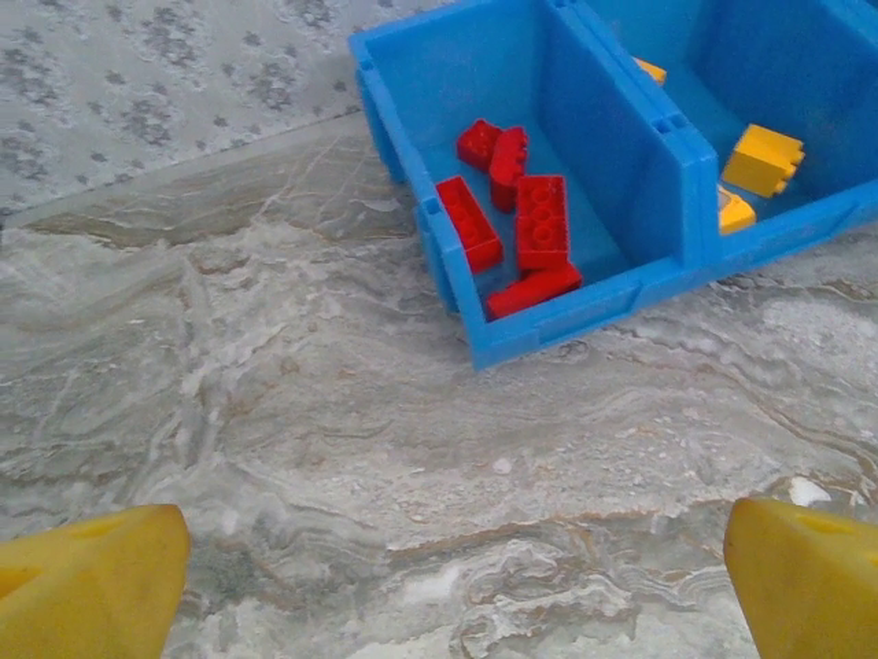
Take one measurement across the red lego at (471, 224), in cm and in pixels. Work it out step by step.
True size: about 6.8 cm
Edge pixels: (452, 179), (490, 266)
Size in pixels = sqrt((490 - 452)^2 + (266 - 179)^2) = 95 px
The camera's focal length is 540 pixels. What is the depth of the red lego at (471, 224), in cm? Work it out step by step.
Distance = focal length * true size / size in pixels = 540 * 6.8 / 95 = 38.7 cm
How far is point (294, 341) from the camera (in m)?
0.399
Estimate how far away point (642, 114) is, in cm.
31.5
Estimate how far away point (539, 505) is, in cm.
32.8
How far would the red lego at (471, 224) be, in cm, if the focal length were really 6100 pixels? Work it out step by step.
Distance = focal length * true size / size in pixels = 6100 * 6.8 / 95 = 436.6 cm
